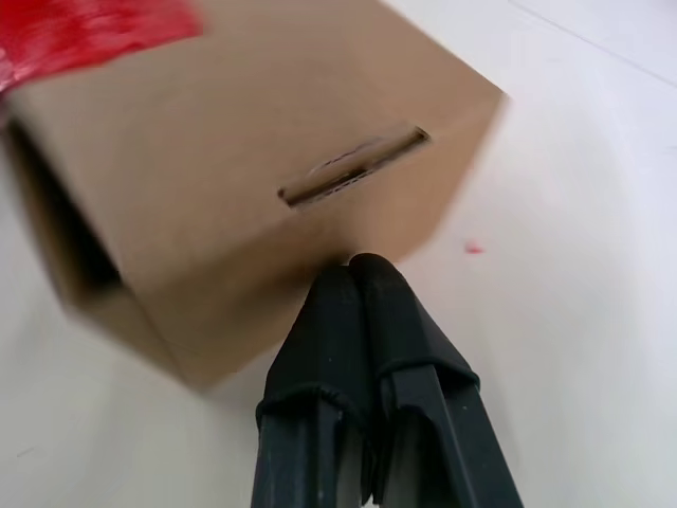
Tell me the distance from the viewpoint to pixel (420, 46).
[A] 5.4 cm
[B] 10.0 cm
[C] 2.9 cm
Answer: [B]
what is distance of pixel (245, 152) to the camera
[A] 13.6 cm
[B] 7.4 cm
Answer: [B]
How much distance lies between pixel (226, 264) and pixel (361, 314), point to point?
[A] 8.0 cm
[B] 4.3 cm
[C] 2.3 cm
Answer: [C]
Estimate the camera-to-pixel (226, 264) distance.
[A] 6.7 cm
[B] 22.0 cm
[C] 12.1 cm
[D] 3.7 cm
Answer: [A]
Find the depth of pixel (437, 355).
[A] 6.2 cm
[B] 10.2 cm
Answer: [A]
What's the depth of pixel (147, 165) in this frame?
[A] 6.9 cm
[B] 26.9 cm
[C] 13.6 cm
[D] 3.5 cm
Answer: [A]
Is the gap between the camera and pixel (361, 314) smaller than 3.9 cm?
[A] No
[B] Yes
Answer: [A]
